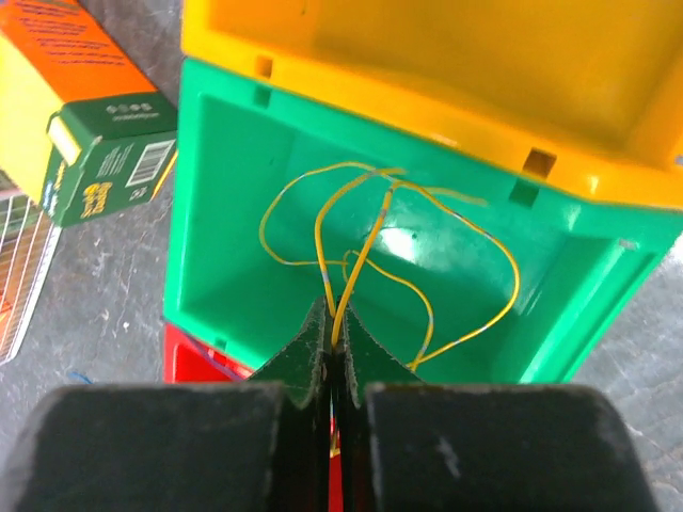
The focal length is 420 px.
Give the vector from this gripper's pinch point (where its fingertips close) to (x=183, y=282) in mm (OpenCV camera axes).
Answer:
(-68, -7, 38)

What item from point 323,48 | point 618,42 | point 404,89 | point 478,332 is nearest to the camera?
point 404,89

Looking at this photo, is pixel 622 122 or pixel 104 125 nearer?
pixel 622 122

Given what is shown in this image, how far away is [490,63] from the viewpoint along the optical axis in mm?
173

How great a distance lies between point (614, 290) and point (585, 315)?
0.044ft

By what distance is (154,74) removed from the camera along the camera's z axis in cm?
25.1

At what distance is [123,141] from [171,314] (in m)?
0.09

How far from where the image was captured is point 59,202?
8.80 inches

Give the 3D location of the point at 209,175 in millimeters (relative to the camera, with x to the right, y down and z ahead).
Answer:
(-53, -33, 171)

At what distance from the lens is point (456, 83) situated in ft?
0.59

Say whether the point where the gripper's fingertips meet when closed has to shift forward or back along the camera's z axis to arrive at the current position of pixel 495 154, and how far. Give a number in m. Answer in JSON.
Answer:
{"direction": "back", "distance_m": 0.035}

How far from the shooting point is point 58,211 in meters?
0.23

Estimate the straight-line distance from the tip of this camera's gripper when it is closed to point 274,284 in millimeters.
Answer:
92

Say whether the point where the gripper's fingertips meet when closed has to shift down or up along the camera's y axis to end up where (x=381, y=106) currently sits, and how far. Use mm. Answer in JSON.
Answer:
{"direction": "up", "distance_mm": 63}

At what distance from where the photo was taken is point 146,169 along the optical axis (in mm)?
250

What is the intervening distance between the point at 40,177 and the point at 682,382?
1.105 feet

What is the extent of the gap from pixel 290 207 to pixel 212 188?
0.227 ft

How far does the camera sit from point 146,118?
0.23 m

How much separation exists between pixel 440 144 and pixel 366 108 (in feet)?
0.08

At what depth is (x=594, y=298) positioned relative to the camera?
0.15 meters

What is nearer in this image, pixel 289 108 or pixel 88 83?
pixel 289 108

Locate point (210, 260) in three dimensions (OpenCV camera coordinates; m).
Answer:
(-0.061, 0.002, 0.197)

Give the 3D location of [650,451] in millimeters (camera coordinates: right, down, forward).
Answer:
(157, 99, 209)

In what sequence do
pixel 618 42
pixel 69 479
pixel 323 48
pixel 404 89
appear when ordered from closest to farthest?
pixel 69 479, pixel 404 89, pixel 618 42, pixel 323 48

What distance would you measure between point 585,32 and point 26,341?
0.56m

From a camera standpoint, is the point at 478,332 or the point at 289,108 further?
the point at 478,332

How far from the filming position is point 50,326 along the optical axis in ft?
1.36
